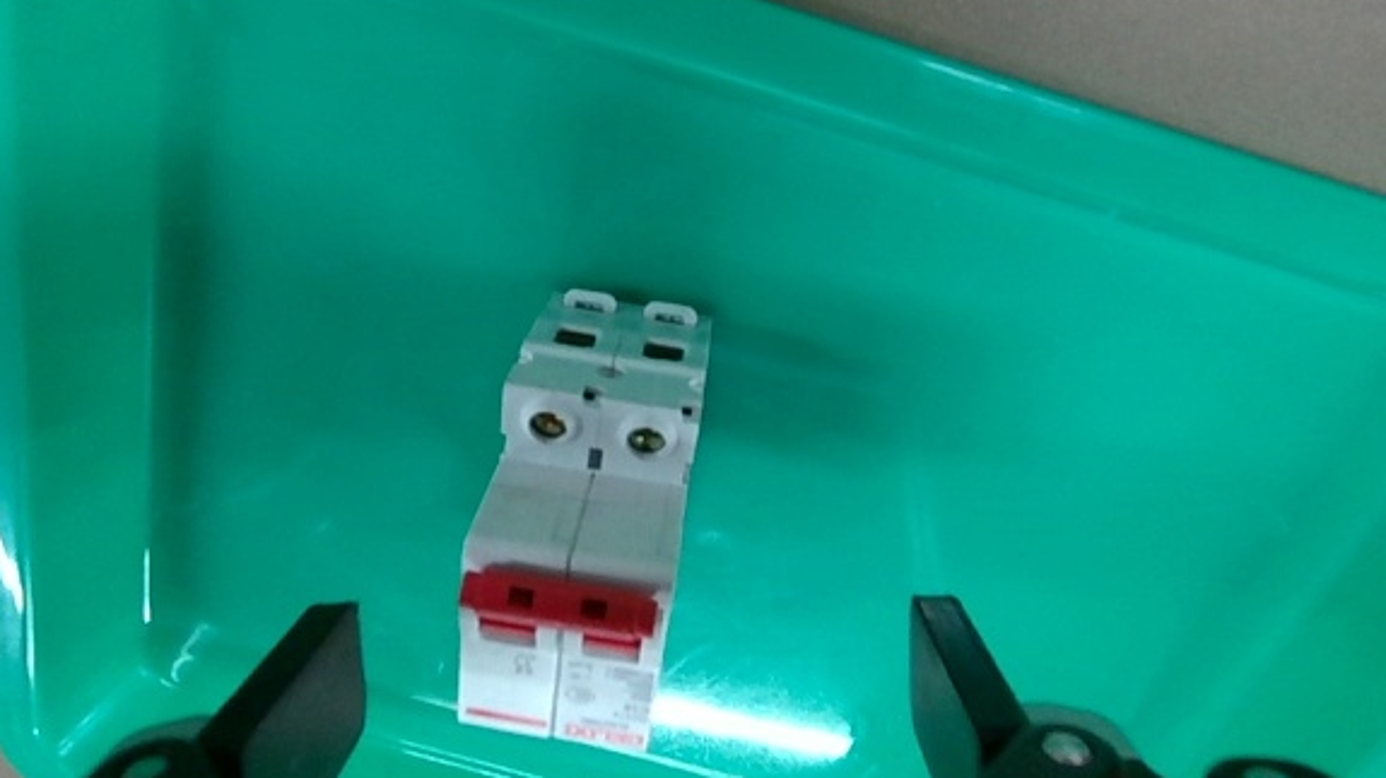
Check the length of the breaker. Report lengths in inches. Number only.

3.3

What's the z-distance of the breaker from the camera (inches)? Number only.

6.0

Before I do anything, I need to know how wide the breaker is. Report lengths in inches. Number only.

1.4

